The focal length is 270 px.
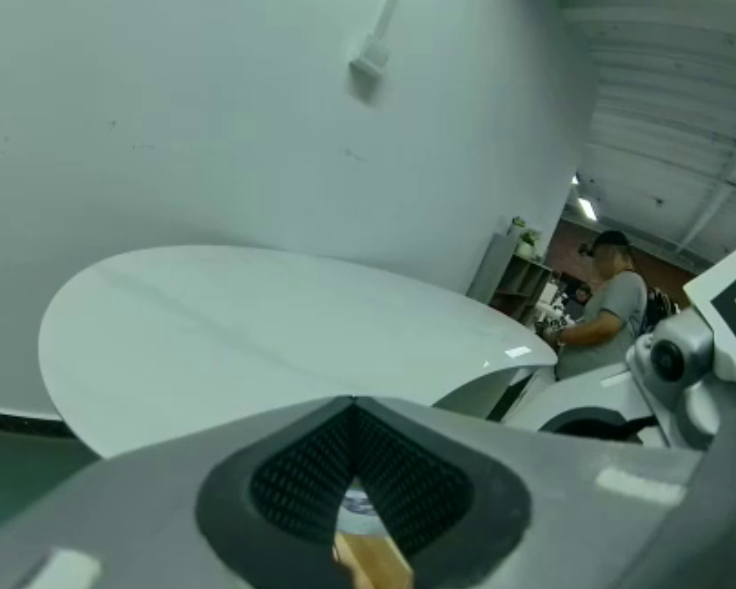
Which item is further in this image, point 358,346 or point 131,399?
point 358,346

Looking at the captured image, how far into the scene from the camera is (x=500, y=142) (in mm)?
1008

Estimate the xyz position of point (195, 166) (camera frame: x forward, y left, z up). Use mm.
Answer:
(487, 374, 274)

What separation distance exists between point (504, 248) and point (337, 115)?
3.322 ft

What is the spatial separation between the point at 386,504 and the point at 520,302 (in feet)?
5.99

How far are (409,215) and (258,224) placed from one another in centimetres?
51.2

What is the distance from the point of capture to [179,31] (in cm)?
32.1

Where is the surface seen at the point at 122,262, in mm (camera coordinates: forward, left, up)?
(351, 403, 43)

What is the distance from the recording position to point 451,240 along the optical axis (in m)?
1.12

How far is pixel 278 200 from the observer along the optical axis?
2.094ft

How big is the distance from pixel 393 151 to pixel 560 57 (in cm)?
129.9

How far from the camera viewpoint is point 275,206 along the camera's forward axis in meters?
0.64

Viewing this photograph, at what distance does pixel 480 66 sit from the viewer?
2.496 ft

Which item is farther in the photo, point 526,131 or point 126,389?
point 526,131

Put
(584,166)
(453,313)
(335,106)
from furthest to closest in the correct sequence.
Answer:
(584,166) → (453,313) → (335,106)

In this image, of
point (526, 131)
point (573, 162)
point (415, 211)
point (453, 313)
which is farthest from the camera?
point (573, 162)

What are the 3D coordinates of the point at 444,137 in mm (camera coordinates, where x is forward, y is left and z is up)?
(832, -269, 529)

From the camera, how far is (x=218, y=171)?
1.714ft

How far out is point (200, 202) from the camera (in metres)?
0.53

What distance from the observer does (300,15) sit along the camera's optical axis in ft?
1.39

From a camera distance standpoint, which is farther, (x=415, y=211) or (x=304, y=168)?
(x=415, y=211)

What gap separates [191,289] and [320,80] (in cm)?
55.9

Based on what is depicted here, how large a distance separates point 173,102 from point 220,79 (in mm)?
112
